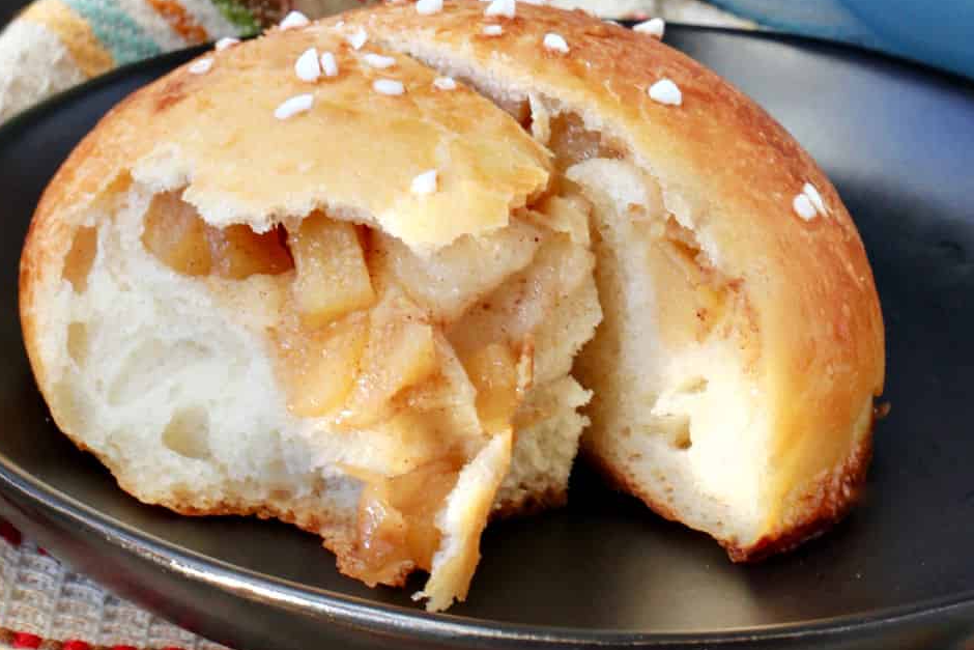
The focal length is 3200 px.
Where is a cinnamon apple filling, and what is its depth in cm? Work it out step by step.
Position in the image: (390, 347)
Endpoints: (163, 191), (506, 459)
Apparent span = √((506 - 163)² + (459 - 191)²) = 435 px
True span ≈ 5.0 cm
Depth = focal length · true span / apparent span = 3200 · 5.0 / 435 = 36.8 cm
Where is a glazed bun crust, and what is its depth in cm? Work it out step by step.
Position in the image: (588, 310)
Endpoints: (28, 251), (878, 310)
Apparent span = √((878 - 28)² + (310 - 251)²) = 852 px
True span ≈ 10.0 cm
Depth = focal length · true span / apparent span = 3200 · 10.0 / 852 = 37.6 cm
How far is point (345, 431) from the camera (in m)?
0.364
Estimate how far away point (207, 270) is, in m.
0.377
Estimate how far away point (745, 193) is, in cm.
37.5
